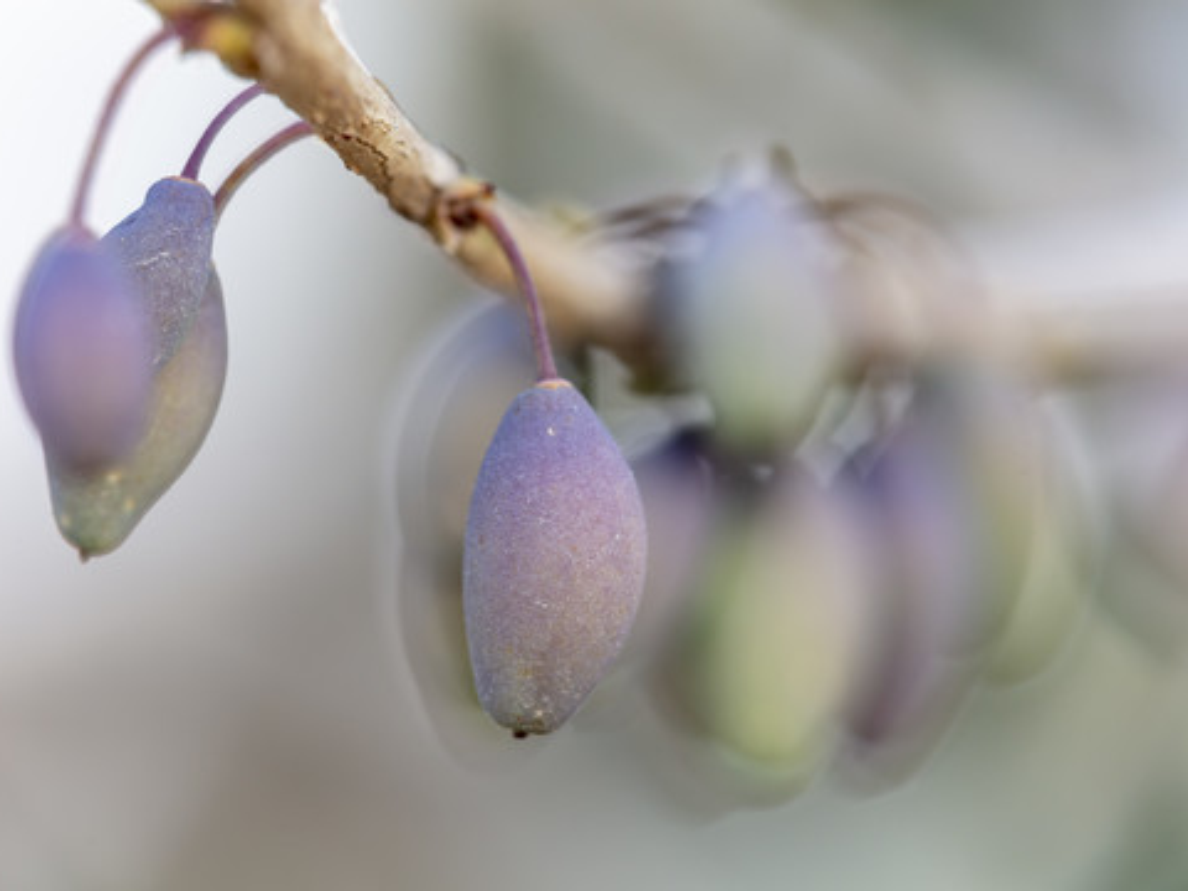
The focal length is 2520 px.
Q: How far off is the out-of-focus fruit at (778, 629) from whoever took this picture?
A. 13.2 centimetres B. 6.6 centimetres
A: A. 13.2 centimetres
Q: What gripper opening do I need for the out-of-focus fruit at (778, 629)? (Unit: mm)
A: 9 millimetres
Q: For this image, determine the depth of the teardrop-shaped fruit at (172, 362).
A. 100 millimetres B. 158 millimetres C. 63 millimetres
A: A. 100 millimetres
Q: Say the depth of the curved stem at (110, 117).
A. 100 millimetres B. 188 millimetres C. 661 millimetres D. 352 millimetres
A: A. 100 millimetres
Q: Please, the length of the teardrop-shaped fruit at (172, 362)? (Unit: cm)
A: 1.5 centimetres
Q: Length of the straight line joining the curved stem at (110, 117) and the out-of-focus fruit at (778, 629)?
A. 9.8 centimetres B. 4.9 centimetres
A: B. 4.9 centimetres
